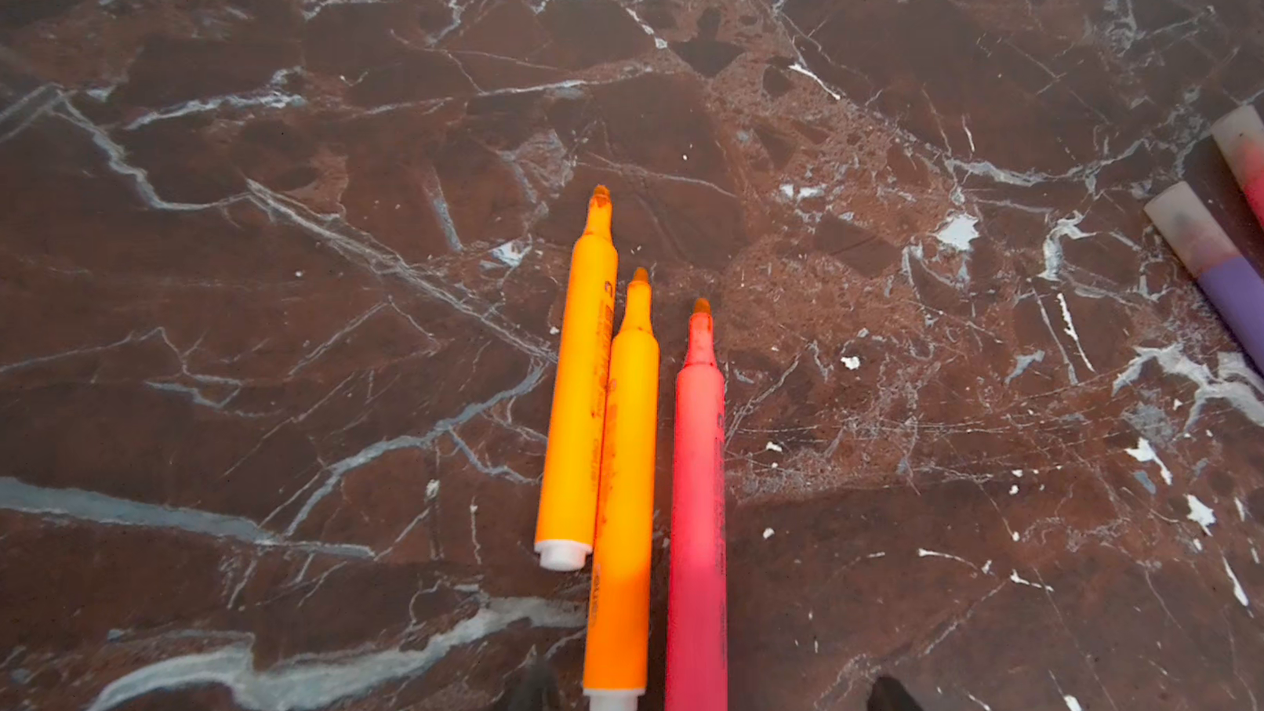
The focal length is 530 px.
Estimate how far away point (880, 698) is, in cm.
9.0
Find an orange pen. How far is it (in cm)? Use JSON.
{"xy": [627, 477], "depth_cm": 14.6}
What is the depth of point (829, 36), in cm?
24.8
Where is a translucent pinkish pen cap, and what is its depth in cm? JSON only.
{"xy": [1250, 150], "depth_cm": 23.9}
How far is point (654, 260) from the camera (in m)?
0.189
